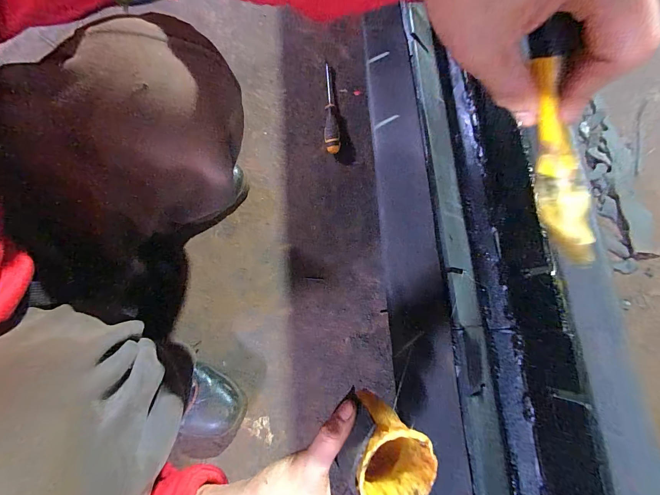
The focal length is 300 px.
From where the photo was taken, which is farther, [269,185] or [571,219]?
[269,185]

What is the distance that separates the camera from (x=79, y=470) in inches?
6.16

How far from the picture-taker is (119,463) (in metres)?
0.17

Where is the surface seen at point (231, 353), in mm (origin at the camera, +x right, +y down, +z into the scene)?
(-181, 194, 554)

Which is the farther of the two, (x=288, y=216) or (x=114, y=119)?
(x=288, y=216)

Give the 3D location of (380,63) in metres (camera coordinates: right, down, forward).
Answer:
(0.071, -0.261, 0.430)

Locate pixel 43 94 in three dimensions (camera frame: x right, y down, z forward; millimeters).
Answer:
(-207, -110, 218)

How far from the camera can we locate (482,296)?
327mm

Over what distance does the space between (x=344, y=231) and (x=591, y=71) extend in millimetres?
489

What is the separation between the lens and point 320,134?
663mm

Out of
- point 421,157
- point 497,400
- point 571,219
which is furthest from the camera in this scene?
point 421,157

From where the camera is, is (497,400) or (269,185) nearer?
(497,400)

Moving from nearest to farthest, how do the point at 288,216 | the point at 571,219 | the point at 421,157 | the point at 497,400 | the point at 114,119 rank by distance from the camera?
the point at 571,219 → the point at 114,119 → the point at 497,400 → the point at 421,157 → the point at 288,216

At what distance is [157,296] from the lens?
1.867ft

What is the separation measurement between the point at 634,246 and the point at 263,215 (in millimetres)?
740

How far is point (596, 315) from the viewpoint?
0.932 feet

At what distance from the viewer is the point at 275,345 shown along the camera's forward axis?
56.2 centimetres

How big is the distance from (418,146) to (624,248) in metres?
0.52

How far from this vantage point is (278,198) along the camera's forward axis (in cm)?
63.4

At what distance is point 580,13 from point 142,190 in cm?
31.6

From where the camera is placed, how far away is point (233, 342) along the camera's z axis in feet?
1.83

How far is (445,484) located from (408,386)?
0.16 metres

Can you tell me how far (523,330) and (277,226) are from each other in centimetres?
45.4
